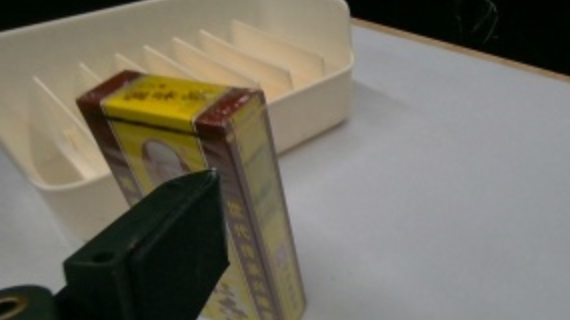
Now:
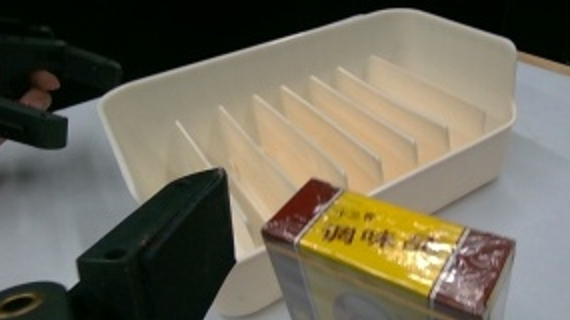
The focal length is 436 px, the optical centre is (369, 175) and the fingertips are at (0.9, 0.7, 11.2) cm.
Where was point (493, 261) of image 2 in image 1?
[240, 100]
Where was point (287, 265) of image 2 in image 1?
[103, 131]
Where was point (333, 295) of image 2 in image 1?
[139, 147]
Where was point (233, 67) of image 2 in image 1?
[90, 26]
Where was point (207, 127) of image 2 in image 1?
[68, 82]
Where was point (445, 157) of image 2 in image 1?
[286, 94]
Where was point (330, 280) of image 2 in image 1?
[133, 132]
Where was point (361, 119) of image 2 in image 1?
[217, 69]
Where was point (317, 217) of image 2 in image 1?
[121, 88]
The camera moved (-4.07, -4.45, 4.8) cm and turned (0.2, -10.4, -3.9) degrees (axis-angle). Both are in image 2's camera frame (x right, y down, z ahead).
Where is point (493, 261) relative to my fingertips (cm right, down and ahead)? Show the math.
Match in image 1: (240, 100)
Lens distortion: small
With the camera's turn undone = (240, 100) rotated by (-0.2, 10.4, 3.9) degrees = (328, 98)
Disparity in x = 328 - 493 = -165 px
Pixels from centre = 328 - 369 = -41 px
Depth = (focal length * move right - pixels from centre * move ahead) / disparity = (436 * (-4.07) - (-41) * 4.8) / (-165) = (-1774.52 - (-196.8)) / (-165) = -1577.72 / (-165) = 9.6 cm
Right of the camera = (x - centre x) * depth / focal length = (493 - 369) * 9.6 / 436 = 2.7 cm
Down from the camera = (y - centre y) * depth / focal length = (261 - 175) * 9.6 / 436 = 1.9 cm
Offset = (right, down, depth) - fingertips = (2.7, 1.9, 9.6) - (0.9, 0.7, 11.2) = (1.8, 1.2, -1.6) cm
If I closed now, would that point be between the fingertips? yes
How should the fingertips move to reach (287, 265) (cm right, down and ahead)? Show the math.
Match in image 1: (103, 131)
Lens distortion: small
With the camera's turn undone = (103, 131) rotated by (-0.2, 10.4, 3.9) degrees = (205, 122)
Disparity in y = 122 - 265 = -143 px
Pixels from centre = 122 - 175 = -53 px
Depth = (focal length * move down - pixels from centre * move ahead) / disparity = (436 * (-4.45) - (-53) * 4.8) / (-143) = (-1940.2 - (-254.4)) / (-143) = -1685.8 / (-143) = 11.8 cm
Right of the camera = (x - centre x) * depth / focal length = (287 - 369) * 11.8 / 436 = -2.2 cm
Down from the camera = (y - centre y) * depth / focal length = (265 - 175) * 11.8 / 436 = 2.4 cm
Offset = (right, down, depth) - fingertips = (-2.2, 2.4, 11.8) - (0.9, 0.7, 11.2) = (-3.1, 1.7, 0.6) cm
If I closed now, would that point be between the fingertips? no
